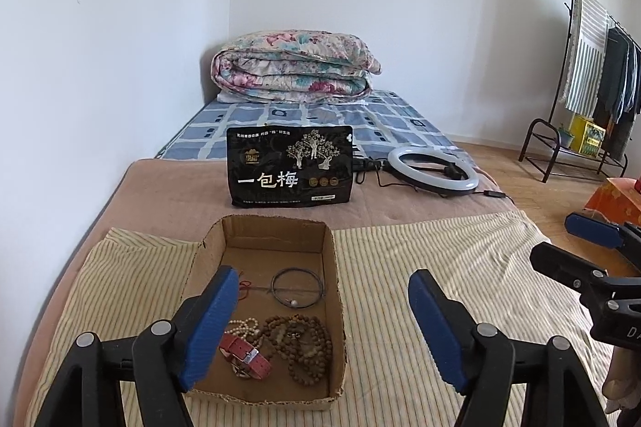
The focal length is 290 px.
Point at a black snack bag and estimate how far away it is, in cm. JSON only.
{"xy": [277, 165], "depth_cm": 51.7}
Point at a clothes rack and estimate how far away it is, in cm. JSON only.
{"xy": [556, 145], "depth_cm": 142.2}
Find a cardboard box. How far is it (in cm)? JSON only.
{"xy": [259, 247], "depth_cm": 43.0}
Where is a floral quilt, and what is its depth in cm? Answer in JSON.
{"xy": [287, 66], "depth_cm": 112.4}
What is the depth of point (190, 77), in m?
0.941
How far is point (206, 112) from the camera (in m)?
1.072
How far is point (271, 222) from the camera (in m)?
0.412
